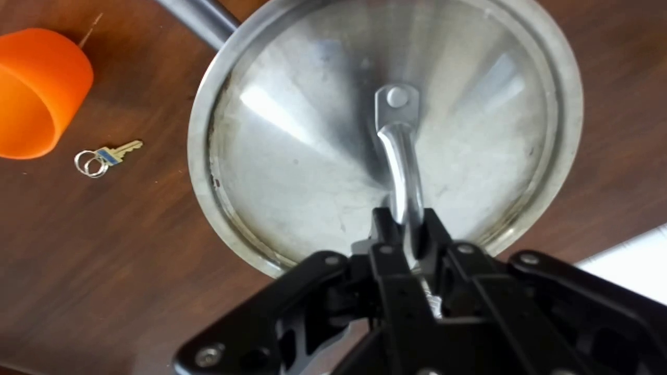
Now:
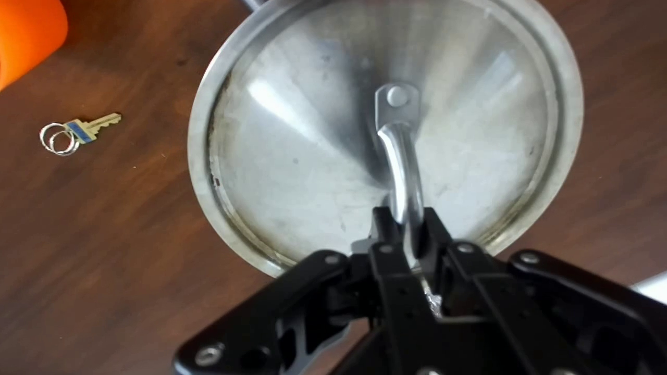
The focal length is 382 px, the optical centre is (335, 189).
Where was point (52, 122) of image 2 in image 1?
[84, 149]
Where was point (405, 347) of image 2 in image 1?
on the gripper
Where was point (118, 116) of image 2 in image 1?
[139, 143]
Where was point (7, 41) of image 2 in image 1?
[57, 110]
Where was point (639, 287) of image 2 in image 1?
[596, 257]
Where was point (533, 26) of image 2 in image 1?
moved
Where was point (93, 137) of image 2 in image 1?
[119, 160]
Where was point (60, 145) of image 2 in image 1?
[93, 168]
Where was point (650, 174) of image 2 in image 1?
[601, 166]
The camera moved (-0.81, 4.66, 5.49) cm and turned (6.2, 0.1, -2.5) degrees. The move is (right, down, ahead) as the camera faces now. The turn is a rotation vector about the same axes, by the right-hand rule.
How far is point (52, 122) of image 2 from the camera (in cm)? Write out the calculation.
Match in image 1: (84, 149)
Lens distortion: small
With the camera's turn undone = (84, 149) rotated by (-6.2, -0.1, 2.5) degrees = (86, 180)
Parallax in y = 180 - 122 = 58 px
Pixels from centre = 180 - 189 = -9 px
Depth = (focal length * move down - pixels from centre * move ahead) / parallax = (382 * 4.66 - (-9) * 5.49) / 58 = (1780.12 - (-49.41)) / 58 = 1829.53 / 58 = 31.5 cm
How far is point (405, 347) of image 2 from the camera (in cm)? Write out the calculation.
Match in image 1: it moves with the camera, so can't triangulate
Estimated depth ~ 7.6 cm
